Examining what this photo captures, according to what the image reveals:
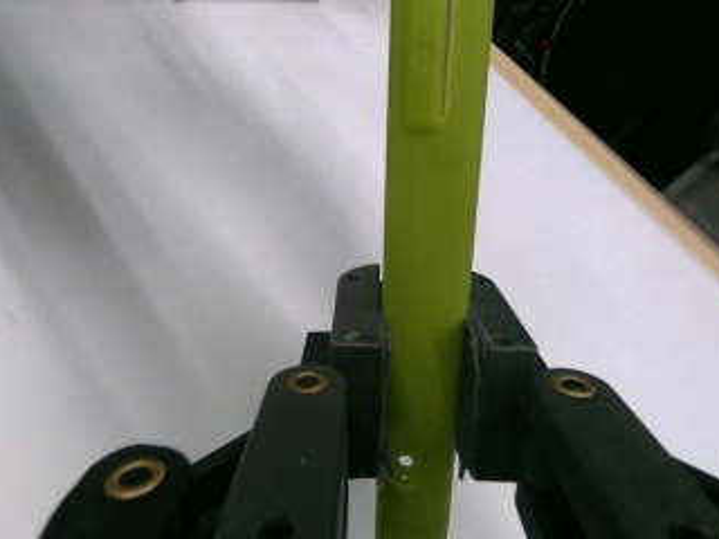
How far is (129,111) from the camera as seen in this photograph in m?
0.209

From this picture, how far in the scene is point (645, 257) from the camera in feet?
1.046

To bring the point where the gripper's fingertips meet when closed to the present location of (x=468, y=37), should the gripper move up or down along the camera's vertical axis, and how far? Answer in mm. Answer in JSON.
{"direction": "up", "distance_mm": 39}

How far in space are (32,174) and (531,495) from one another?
18.8 cm

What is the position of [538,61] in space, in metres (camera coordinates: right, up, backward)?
(0.560, 0.651, -1.518)

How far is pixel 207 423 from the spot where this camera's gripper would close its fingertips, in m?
0.079

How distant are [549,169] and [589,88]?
1.235 meters

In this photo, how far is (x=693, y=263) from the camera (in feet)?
1.112

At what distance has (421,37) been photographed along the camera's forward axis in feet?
0.222

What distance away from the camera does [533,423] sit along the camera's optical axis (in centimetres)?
6.6

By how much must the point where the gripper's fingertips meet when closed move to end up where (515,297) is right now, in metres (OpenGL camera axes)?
(0.068, -0.008, -0.130)

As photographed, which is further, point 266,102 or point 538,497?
point 266,102

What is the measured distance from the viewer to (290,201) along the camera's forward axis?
217 millimetres

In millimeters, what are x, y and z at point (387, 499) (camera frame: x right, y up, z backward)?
(5, -43, -90)

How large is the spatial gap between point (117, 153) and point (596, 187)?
1.011ft

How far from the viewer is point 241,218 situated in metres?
0.200

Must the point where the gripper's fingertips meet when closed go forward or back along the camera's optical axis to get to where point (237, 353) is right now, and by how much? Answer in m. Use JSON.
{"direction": "forward", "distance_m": 0.054}

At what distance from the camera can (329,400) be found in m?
0.065

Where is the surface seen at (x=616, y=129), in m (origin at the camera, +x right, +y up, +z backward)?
(0.674, 0.368, -1.266)

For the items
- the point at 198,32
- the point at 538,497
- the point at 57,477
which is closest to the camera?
the point at 538,497

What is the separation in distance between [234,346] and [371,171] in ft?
0.409

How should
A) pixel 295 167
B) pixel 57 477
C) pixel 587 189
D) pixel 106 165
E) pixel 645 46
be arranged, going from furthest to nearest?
1. pixel 645 46
2. pixel 587 189
3. pixel 295 167
4. pixel 106 165
5. pixel 57 477

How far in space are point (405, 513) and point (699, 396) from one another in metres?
0.241

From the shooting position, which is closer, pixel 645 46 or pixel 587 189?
pixel 587 189

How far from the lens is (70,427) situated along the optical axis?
13.5 centimetres

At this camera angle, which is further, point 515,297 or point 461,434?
point 515,297

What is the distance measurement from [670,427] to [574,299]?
0.075 meters
